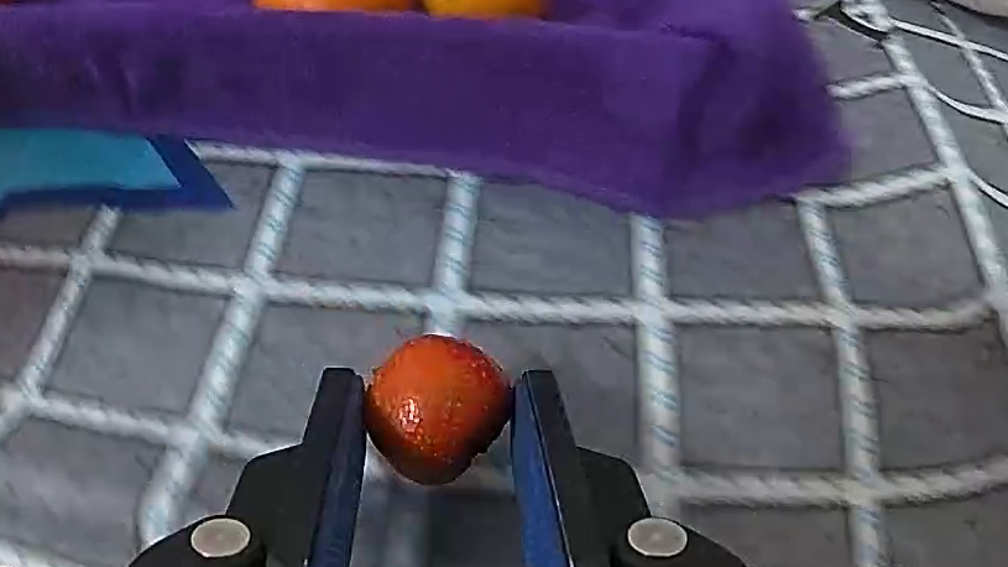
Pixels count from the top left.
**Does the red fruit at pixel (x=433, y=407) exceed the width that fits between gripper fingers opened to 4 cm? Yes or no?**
no

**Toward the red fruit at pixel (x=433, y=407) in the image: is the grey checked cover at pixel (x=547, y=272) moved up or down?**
down

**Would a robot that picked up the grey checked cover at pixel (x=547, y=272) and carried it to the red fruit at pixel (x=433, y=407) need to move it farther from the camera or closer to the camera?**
closer

